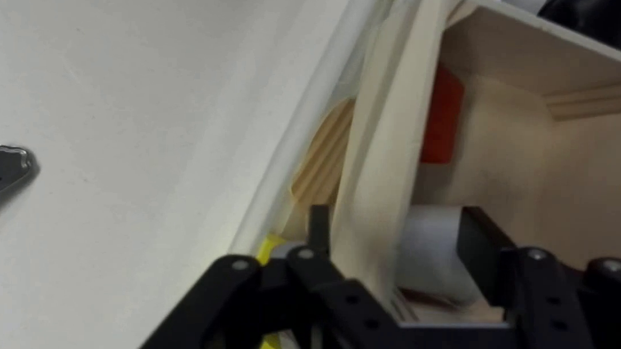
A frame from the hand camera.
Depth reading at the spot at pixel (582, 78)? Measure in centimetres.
21.9 cm.

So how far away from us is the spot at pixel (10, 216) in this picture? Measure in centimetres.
21.9 cm.

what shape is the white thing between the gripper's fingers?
it looks roughly like a cylinder.

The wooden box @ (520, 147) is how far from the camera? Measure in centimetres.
25.3 cm.

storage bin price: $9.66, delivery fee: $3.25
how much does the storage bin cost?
the storage bin costs $9.66.

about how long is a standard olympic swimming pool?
50 metres

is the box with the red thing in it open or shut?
open at the top

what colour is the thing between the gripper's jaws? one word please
white

